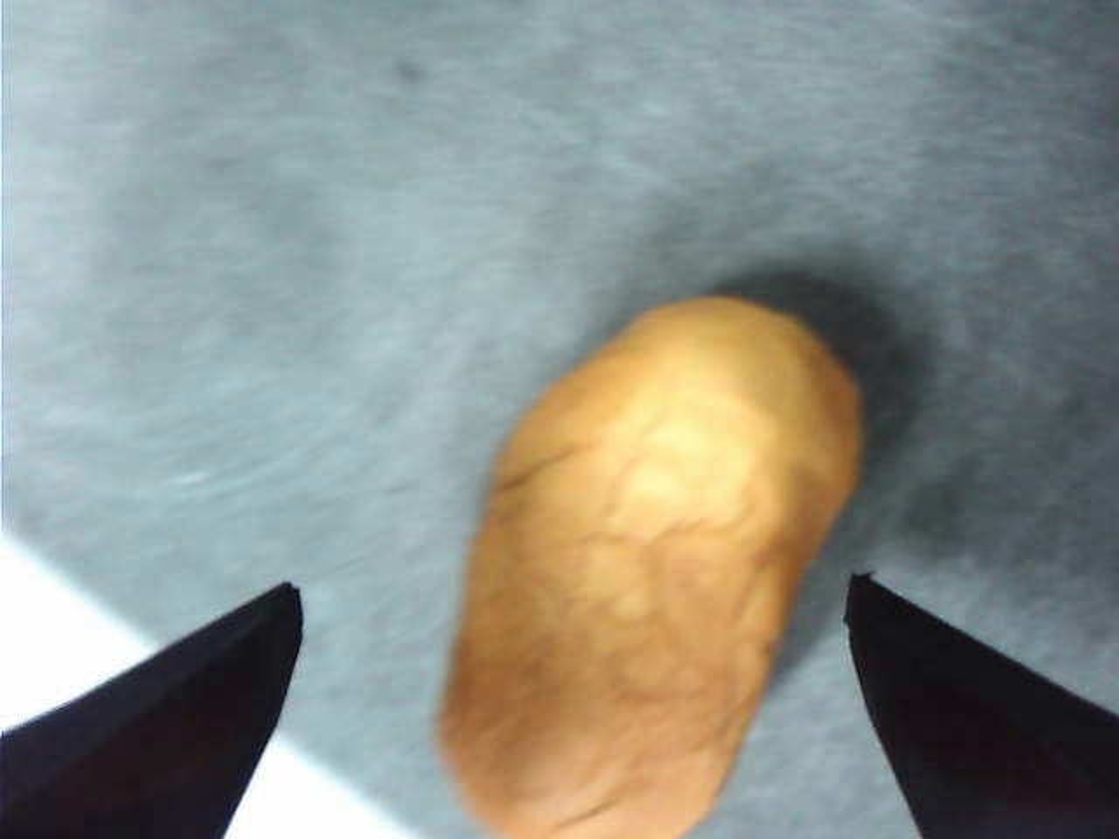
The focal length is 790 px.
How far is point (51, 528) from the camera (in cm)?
18.4
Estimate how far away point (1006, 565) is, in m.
0.13
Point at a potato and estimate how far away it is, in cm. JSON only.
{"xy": [674, 481], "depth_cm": 10.0}
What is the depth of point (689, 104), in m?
0.13
